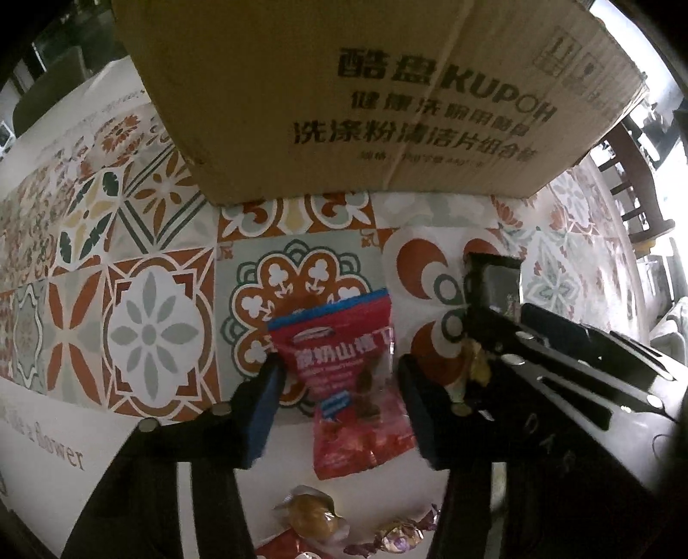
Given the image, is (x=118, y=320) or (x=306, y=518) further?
(x=118, y=320)

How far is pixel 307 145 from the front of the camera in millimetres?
100

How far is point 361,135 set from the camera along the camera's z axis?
97mm

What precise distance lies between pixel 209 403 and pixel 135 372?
0.052 m

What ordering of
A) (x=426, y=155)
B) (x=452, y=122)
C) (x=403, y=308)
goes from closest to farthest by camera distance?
(x=452, y=122) < (x=426, y=155) < (x=403, y=308)

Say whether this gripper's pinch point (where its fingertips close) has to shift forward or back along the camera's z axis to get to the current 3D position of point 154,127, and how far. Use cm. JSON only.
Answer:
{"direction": "forward", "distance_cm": 2.4}

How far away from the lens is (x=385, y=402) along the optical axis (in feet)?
0.345

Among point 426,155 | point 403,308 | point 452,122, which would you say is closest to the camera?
point 452,122

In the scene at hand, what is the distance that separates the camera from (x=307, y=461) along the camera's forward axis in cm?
11.1

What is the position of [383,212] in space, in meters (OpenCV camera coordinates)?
(0.025, -0.046, 0.147)

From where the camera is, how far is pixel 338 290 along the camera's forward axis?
0.133m

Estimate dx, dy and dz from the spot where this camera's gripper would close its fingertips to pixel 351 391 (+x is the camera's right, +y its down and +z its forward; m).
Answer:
(0.005, 0.007, -0.025)

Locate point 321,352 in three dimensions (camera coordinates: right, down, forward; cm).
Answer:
(-0.8, 2.5, 10.6)

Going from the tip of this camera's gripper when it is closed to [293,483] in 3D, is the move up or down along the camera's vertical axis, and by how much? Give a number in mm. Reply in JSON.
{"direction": "down", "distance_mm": 63}

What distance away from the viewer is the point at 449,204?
0.503 feet

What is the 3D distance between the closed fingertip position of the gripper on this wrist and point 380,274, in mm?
49

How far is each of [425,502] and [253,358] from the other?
0.125m

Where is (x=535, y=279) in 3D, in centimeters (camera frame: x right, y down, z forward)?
(13.6, -0.9, 14.8)

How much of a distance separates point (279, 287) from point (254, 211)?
0.048 meters

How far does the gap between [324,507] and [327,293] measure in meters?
0.110

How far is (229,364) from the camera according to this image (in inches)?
4.71

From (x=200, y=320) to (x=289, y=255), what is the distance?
0.059 m

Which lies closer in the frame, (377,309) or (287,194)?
(377,309)

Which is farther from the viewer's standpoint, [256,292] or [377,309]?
[256,292]

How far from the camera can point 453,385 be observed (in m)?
0.126

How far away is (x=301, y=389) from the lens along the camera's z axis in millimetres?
120

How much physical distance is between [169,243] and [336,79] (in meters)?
0.127
